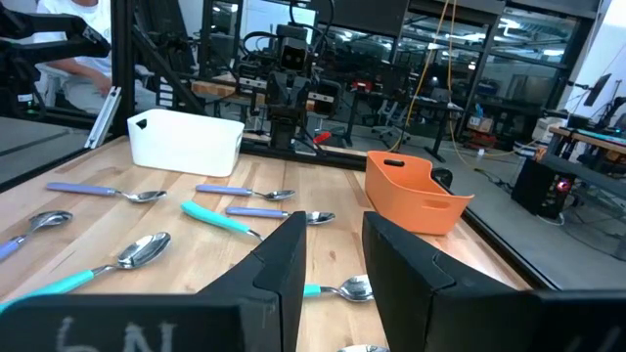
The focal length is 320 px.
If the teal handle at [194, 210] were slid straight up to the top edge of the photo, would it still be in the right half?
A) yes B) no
B) no

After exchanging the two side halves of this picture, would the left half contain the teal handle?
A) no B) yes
A) no

